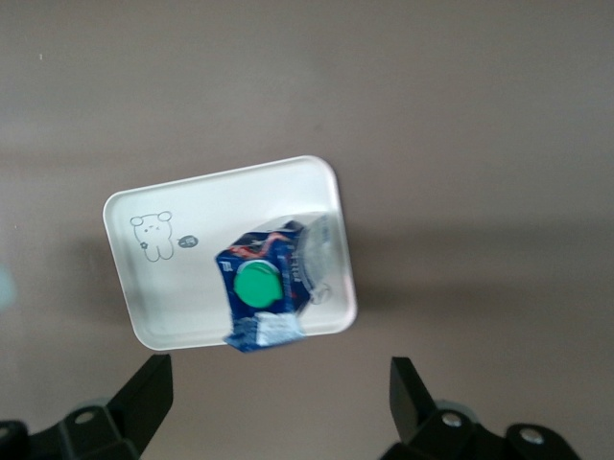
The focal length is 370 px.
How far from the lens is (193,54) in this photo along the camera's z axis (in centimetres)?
44.3

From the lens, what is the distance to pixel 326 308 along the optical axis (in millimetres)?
469

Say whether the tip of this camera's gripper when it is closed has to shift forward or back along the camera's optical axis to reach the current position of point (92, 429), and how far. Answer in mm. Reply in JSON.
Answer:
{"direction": "back", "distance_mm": 63}

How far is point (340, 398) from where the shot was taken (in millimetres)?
492

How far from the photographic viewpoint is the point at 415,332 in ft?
1.510

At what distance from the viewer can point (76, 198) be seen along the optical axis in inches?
19.76

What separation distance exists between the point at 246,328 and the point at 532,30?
1.356 feet

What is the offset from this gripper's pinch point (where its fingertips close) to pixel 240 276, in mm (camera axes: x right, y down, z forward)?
(-41, -26, 114)

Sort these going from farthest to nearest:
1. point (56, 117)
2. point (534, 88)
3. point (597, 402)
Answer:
point (56, 117) → point (597, 402) → point (534, 88)

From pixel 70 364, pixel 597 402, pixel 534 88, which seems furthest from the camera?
pixel 70 364

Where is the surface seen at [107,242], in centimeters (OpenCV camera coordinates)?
(-27.7, 1.6, 50.7)

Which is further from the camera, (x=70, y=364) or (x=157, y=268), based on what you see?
(x=70, y=364)

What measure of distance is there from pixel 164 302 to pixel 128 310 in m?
0.059

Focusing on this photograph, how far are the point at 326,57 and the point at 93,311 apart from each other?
469 mm

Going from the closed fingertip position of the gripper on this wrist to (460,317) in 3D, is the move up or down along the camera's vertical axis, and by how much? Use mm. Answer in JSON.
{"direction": "down", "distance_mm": 45}

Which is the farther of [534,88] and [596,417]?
[596,417]

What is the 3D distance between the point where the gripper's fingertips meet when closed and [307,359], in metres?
0.344

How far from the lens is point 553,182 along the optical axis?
1.334 ft

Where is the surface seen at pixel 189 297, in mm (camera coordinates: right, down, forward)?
(-162, 90, 503)

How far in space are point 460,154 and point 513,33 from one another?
134 mm

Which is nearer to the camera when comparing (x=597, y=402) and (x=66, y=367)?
(x=597, y=402)

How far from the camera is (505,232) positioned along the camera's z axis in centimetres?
42.4

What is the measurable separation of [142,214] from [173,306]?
0.432 ft

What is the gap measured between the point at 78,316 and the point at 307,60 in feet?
1.563

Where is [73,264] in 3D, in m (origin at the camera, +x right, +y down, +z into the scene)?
(-0.334, 0.046, 0.521)

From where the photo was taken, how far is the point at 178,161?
1.542ft

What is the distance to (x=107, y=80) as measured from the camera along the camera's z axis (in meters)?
0.465
